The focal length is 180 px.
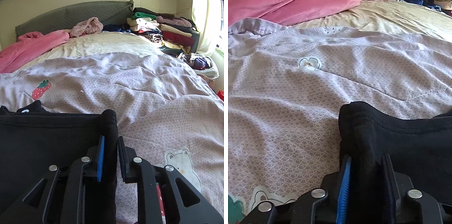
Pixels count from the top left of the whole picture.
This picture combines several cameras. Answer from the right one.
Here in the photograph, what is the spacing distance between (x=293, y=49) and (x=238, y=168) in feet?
0.717

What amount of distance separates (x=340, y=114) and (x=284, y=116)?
0.194 feet

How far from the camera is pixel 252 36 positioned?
15.81 inches

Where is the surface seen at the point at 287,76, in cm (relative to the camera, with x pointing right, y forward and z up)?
(-6.8, 21.5, 4.5)

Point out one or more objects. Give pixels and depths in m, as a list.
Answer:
- bed (280, 114): 0.171 m

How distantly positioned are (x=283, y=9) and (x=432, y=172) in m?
0.617

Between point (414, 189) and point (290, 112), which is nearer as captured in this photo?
point (414, 189)

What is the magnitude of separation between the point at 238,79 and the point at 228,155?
0.133 m

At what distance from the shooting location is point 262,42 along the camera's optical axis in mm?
323

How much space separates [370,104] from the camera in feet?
0.611

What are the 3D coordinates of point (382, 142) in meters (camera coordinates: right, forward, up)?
(0.033, 0.132, -0.024)

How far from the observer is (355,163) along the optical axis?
4.50 inches

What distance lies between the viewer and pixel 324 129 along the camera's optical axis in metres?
0.157

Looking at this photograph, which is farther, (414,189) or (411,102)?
(411,102)

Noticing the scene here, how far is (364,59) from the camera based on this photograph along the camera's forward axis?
9.38 inches

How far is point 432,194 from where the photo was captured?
94 millimetres

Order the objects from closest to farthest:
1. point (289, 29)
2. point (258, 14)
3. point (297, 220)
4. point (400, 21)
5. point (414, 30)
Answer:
point (297, 220) → point (289, 29) → point (258, 14) → point (414, 30) → point (400, 21)

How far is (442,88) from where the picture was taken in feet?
0.686
